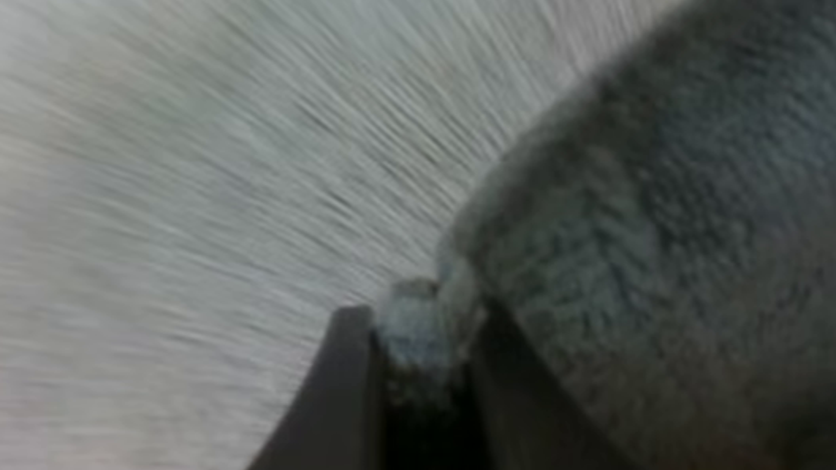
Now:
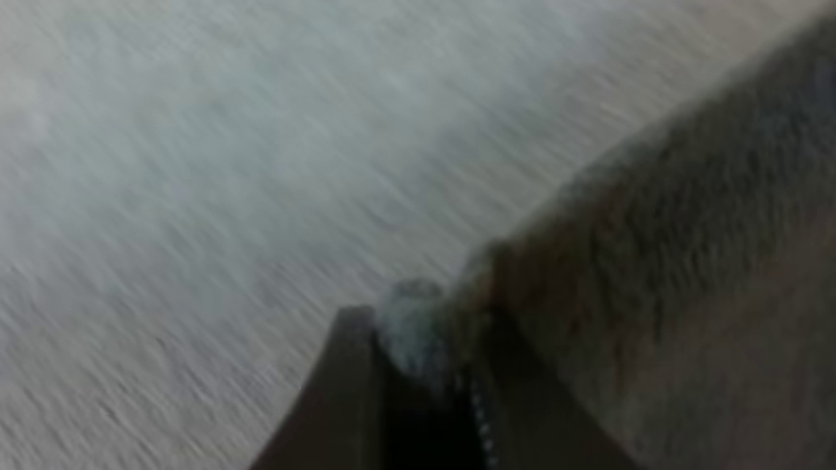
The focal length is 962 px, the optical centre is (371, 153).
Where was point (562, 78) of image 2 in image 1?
[460, 54]
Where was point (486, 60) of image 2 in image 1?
[350, 54]
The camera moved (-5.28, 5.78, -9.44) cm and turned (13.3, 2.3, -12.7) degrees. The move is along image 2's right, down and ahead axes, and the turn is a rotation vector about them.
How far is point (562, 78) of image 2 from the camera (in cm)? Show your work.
In image 1: (460, 54)
Lens distortion: small
Corrected for the turn = (460, 54) rotated by (-13.3, -2.3, 12.7) degrees = (416, 294)
Shift in y = 294 − 78 = 216 px
Pixels from centre = 294 − 153 = 141 px
Depth = (focal length × move down − pixels from centre × move ahead) / shift = (962 × 5.78 − 141 × (-9.44)) / 216 = (5560.36 − (-1331.04)) / 216 = 6891.4 / 216 = 31.9 cm
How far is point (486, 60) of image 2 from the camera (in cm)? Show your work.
In image 1: (350, 54)
Lens distortion: small
Corrected for the turn = (350, 54) rotated by (-13.3, -2.3, 12.7) degrees = (309, 270)
Shift in y = 270 − 60 = 210 px
Pixels from centre = 270 − 153 = 117 px
Depth = (focal length × move down − pixels from centre × move ahead) / shift = (962 × 5.78 − 117 × (-9.44)) / 210 = (5560.36 − (-1104.48)) / 210 = 6664.84 / 210 = 31.7 cm
